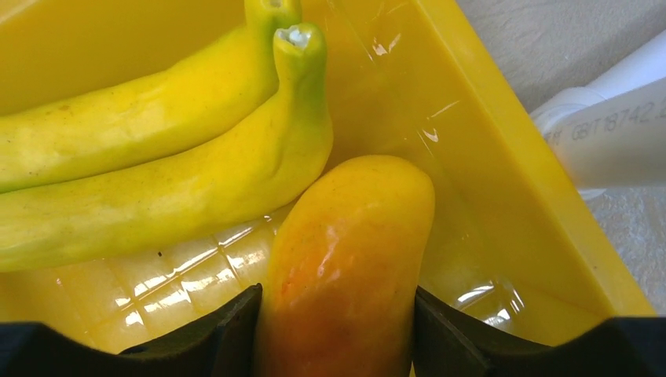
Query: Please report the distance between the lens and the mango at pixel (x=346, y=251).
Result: 9.3 cm.
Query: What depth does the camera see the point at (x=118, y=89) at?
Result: 11.6 cm.
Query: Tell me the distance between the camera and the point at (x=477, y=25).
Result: 15.1 cm.
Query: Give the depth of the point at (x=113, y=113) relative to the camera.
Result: 11.5 cm.
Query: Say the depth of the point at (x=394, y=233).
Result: 10.0 cm.
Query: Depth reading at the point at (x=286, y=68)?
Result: 8.7 cm.
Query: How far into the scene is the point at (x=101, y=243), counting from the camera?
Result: 12.8 cm.
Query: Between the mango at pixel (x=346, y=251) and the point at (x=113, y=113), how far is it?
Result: 9.3 cm.
